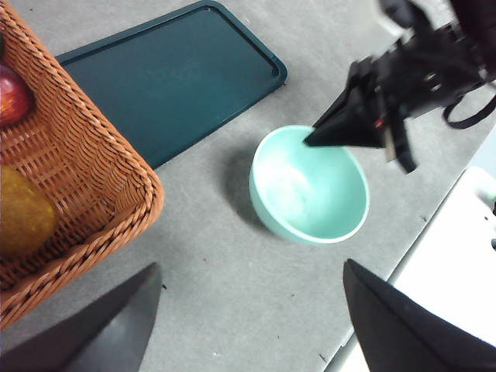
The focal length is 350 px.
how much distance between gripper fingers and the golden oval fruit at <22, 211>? about 21.4 centimeters
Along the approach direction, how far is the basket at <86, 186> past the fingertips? about 20.0 centimeters
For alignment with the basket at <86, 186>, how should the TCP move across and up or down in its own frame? 15.5 centimeters to the left / 4.3 centimeters down
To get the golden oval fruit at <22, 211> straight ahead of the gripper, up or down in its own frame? down
